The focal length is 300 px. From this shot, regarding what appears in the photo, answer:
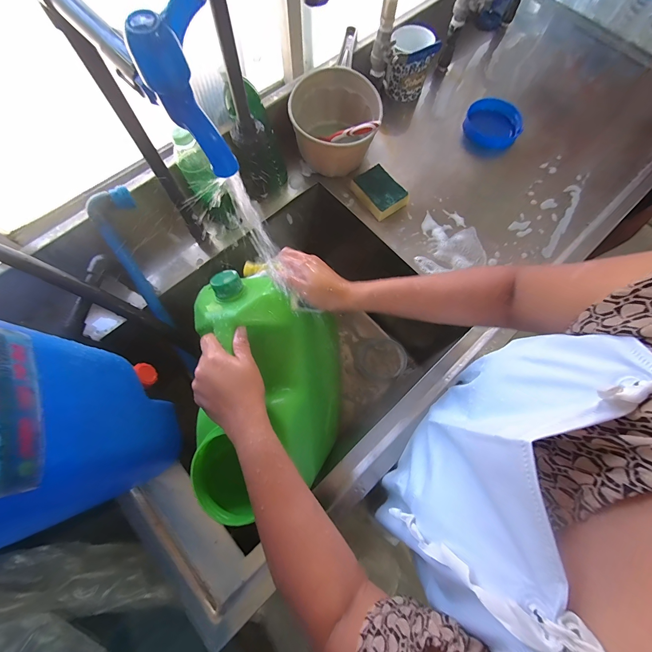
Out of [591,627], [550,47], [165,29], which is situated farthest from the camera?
[550,47]

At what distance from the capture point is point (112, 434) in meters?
0.311

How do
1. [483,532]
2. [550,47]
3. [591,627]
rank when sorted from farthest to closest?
[550,47] → [483,532] → [591,627]

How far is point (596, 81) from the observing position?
82.2 cm

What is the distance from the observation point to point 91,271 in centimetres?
44.7

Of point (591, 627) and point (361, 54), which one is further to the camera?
point (361, 54)

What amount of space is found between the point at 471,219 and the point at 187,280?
0.566 m

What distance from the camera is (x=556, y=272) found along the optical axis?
311 mm

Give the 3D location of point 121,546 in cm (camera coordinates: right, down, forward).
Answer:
(-31.4, 33.8, 45.6)

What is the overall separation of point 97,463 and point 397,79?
0.850 metres

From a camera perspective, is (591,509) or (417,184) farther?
(417,184)

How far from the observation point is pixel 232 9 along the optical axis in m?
0.566

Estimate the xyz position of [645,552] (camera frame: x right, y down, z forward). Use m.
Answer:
(0.156, 0.111, 0.145)

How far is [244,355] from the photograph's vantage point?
1.165 ft

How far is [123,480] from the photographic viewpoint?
36.0cm

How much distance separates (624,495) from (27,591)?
601 mm

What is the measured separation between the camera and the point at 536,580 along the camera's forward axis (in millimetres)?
166

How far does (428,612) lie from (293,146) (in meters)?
0.685

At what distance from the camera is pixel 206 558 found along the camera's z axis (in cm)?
42.1

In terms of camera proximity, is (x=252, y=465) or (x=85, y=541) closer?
(x=252, y=465)

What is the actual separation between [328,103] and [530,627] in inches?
30.05

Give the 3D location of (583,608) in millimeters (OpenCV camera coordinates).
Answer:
(129, 142, 149)

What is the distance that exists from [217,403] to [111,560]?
0.337 meters
